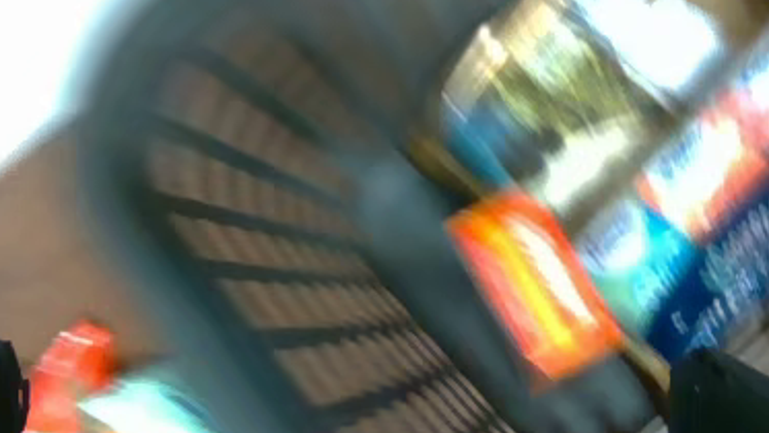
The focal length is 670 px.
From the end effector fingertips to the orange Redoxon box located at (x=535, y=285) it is 0.19m.
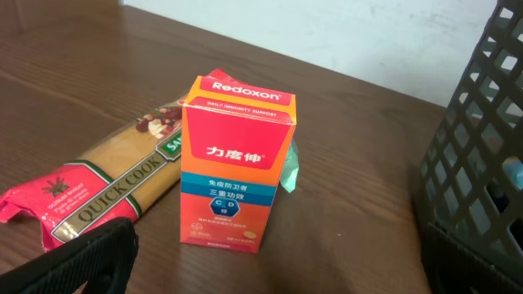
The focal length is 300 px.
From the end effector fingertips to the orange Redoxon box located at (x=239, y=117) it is 0.09m.
